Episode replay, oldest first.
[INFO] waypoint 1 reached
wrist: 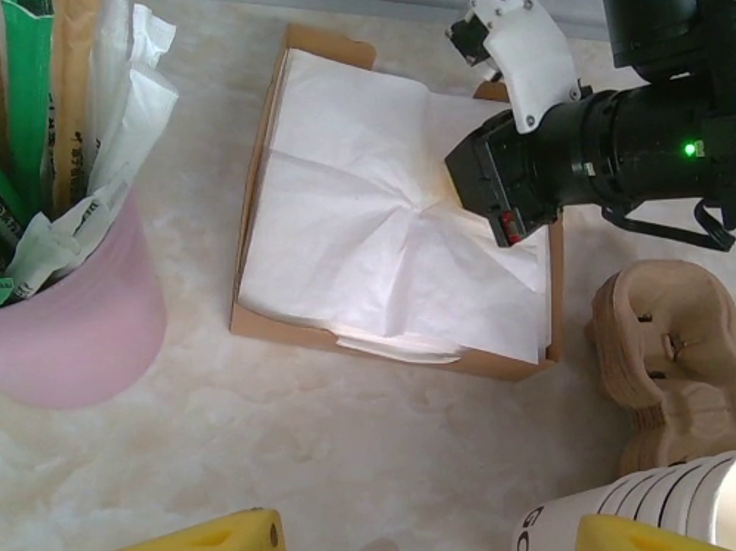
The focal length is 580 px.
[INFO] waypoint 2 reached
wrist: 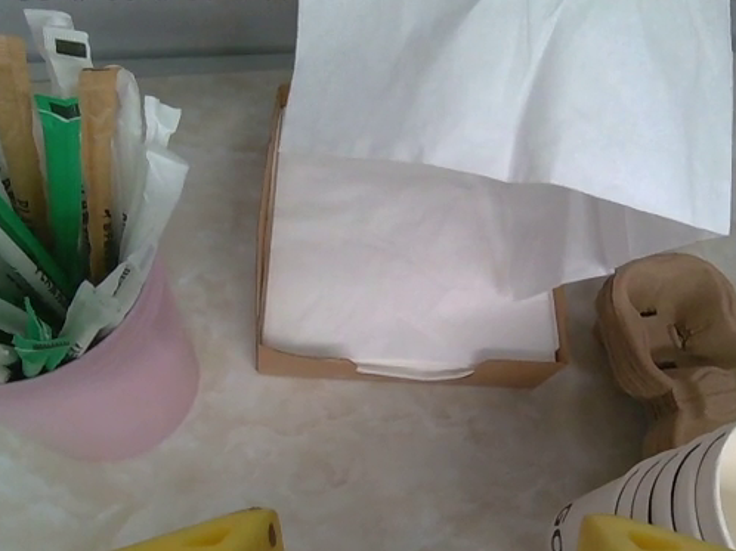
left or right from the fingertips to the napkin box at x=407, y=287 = left
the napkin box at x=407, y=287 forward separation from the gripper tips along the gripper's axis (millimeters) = 300
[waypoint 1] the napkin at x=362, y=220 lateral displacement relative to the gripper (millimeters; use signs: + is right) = -44
